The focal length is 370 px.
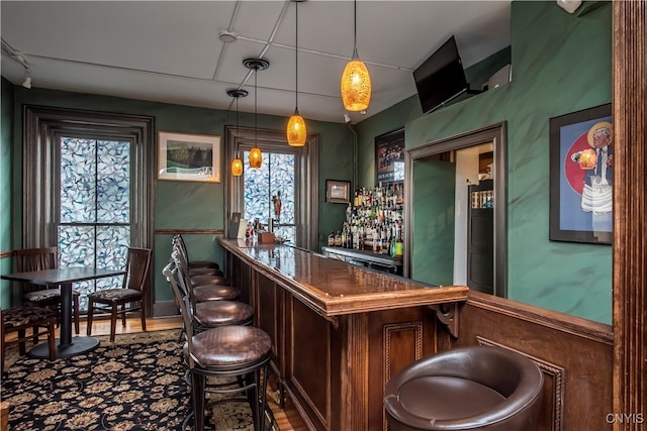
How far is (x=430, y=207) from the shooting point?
400 centimetres

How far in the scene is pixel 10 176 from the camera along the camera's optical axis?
416 cm

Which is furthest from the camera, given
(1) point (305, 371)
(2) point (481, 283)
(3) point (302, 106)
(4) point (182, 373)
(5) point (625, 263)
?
(3) point (302, 106)

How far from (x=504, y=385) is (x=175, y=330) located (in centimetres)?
386

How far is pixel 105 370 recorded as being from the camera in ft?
10.2

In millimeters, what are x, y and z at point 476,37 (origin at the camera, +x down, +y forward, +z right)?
(-1474, 3047, 1268)

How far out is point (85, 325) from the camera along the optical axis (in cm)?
453

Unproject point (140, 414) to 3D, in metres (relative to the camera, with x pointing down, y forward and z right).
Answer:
(1.30, 2.41, -1.20)

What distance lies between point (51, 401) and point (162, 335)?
1.48m

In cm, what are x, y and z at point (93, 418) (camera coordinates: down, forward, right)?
(131, 237, -148)

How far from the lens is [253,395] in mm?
2049

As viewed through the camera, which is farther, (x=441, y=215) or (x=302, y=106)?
(x=302, y=106)

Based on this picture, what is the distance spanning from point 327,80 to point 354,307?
3.18 metres

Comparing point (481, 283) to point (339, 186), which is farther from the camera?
point (339, 186)

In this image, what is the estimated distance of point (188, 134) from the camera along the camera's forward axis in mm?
5008

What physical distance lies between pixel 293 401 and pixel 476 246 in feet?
7.56

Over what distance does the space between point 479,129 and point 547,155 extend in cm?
62

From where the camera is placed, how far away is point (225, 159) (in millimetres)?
5184

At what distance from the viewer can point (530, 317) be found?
143cm

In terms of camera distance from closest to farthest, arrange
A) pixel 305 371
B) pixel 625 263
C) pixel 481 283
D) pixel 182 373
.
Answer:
pixel 625 263
pixel 305 371
pixel 182 373
pixel 481 283

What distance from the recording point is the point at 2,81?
395 cm

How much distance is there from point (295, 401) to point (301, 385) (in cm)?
16
